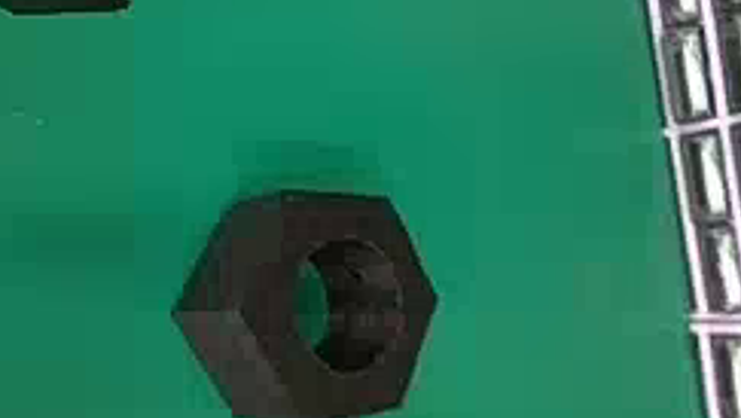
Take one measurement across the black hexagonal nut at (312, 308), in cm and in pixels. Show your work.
Real size: about 10.2 cm
Edge pixels: (175, 308), (434, 308)
Size in pixels = 434 - 175 = 259 px
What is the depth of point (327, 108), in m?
0.314
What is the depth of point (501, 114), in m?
0.408
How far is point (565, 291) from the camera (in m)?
0.440
